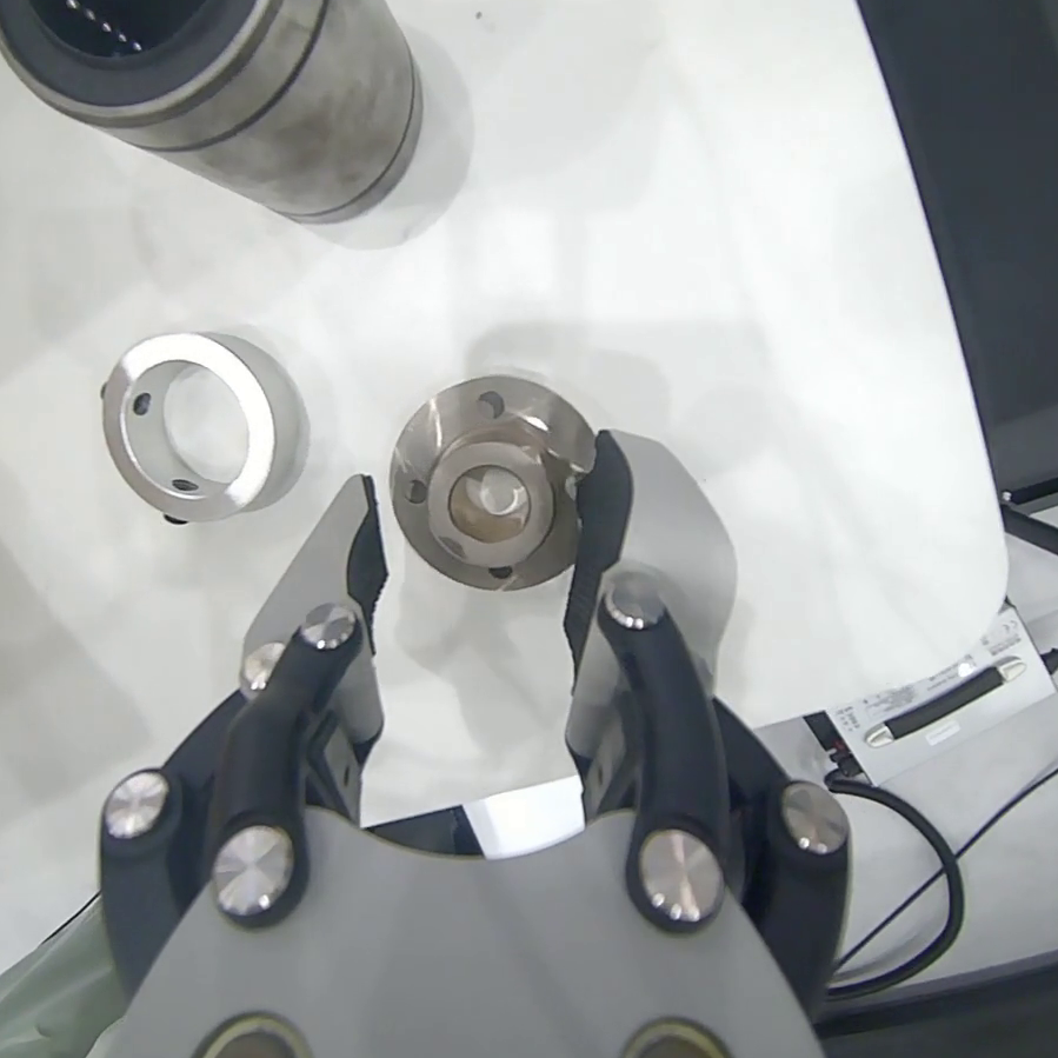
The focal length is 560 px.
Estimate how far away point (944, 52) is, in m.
0.537
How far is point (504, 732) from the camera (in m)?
0.168
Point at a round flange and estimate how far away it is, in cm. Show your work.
Position in the image: (490, 461)
Edges: (469, 585), (508, 376)
Size in pixels = √((508 − 469)² + (585 − 376)²) = 213 px
Physical size ≈ 5.1 cm
Distance = focal length × physical size ÷ size in pixels = 560 × 5.1 ÷ 213 = 13.4 cm
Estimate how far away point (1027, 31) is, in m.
0.511
